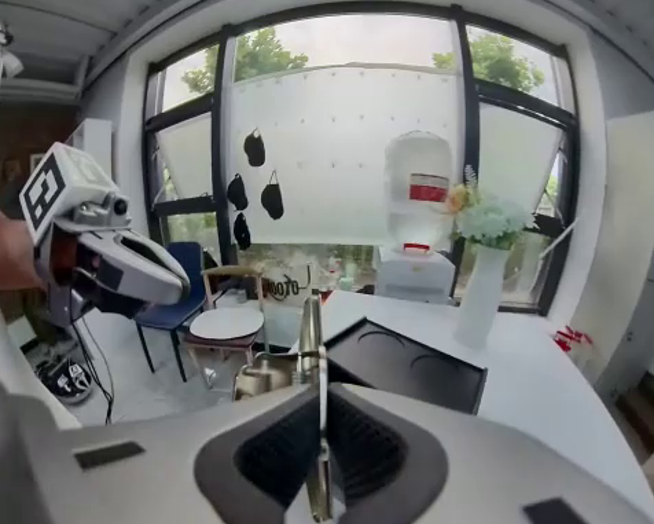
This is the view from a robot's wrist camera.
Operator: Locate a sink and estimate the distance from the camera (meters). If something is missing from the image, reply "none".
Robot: none
Operator: Is the container @ [408, 363] more than 0.4 m from where the picture was taken? (yes/no)
If something is missing from the image, reply "none".
Robot: no
